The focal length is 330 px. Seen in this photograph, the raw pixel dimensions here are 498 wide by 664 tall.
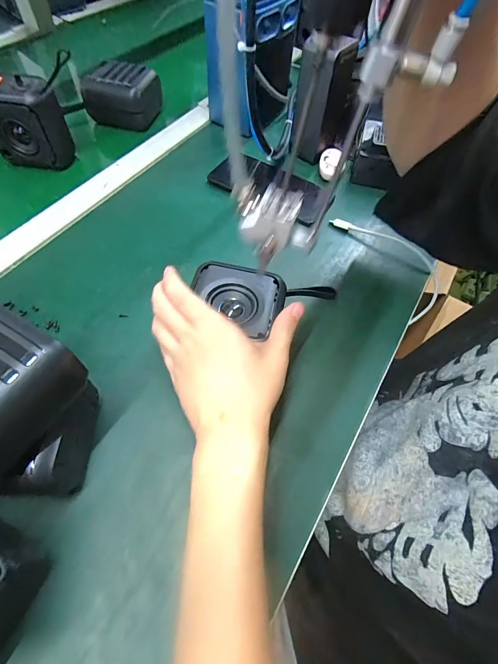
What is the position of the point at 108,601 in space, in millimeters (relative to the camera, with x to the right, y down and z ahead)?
(-97, 186, 217)

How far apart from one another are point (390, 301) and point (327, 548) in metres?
0.269

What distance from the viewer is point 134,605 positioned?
21.9cm

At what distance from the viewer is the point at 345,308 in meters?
0.368

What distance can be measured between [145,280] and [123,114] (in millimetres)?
297

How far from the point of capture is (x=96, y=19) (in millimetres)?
764

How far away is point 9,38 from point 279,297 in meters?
0.796

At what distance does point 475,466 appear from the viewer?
21.3cm

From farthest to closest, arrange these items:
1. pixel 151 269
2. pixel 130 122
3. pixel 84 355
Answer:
1. pixel 130 122
2. pixel 151 269
3. pixel 84 355

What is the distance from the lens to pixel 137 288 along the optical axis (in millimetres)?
359

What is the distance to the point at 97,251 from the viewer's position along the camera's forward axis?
1.267ft

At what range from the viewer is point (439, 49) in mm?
142

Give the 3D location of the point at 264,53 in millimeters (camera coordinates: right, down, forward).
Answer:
(19, -356, 447)

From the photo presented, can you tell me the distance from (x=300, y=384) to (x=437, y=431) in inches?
4.46

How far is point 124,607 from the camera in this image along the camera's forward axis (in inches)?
8.55

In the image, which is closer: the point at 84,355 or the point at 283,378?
the point at 283,378

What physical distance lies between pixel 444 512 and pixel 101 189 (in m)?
0.504

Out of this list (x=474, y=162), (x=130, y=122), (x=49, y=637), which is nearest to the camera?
(x=49, y=637)

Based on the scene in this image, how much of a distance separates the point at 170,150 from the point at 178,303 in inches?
13.58

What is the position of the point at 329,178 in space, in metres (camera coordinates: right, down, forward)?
(0.110, -0.209, 0.467)

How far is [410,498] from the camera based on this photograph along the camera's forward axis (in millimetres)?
244

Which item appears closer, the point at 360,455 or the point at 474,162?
the point at 474,162
